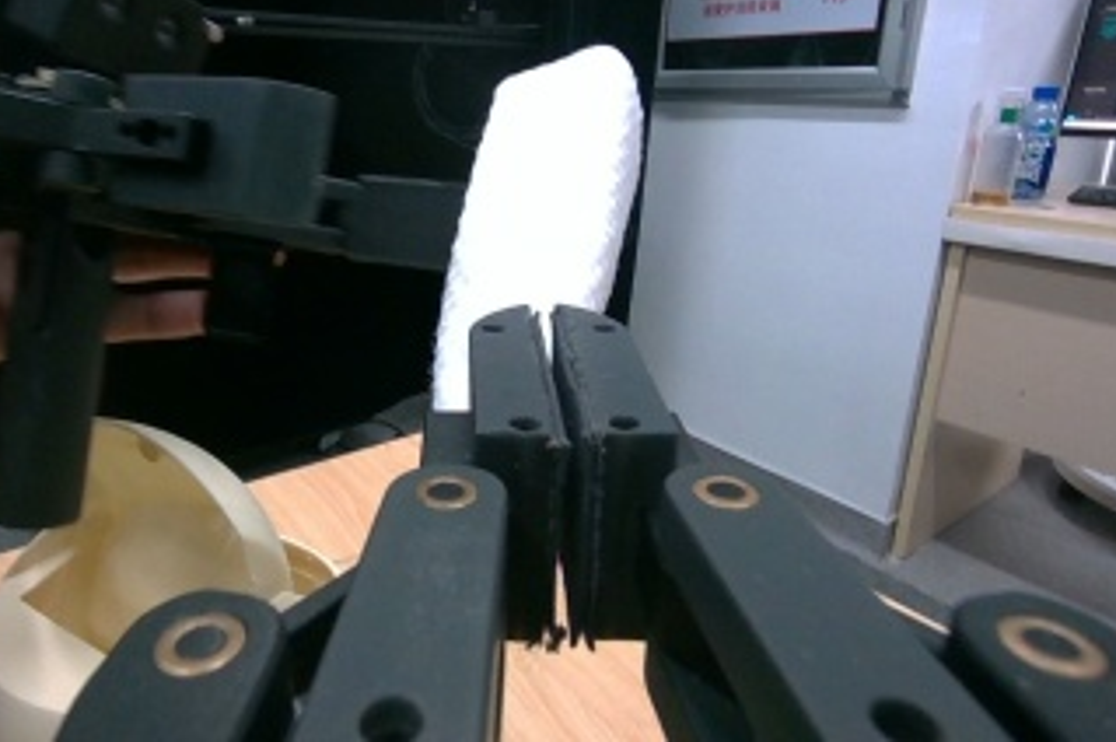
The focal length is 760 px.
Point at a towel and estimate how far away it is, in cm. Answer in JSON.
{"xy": [544, 201], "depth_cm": 13.9}
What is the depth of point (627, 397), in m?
0.084
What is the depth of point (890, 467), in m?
1.523
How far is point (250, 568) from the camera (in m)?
0.239
